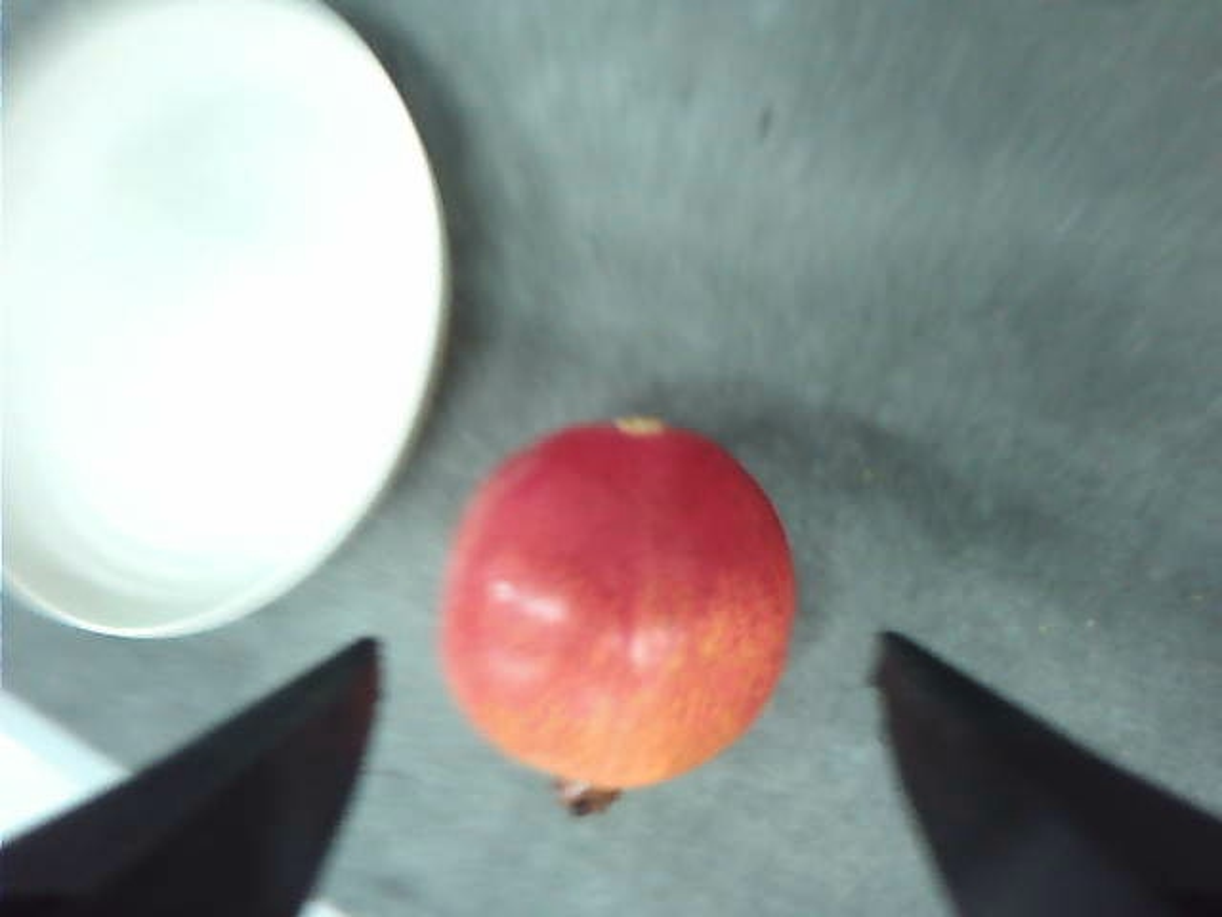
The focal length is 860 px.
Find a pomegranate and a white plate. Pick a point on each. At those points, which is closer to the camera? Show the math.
Pomegranate: at (617, 606), depth ≈ 15.6 cm
White plate: at (226, 256), depth ≈ 27.6 cm
Depths: 15.6 < 27.6
Closer: pomegranate
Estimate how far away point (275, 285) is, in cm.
26.9
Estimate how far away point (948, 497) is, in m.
0.21
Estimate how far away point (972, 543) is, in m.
0.21
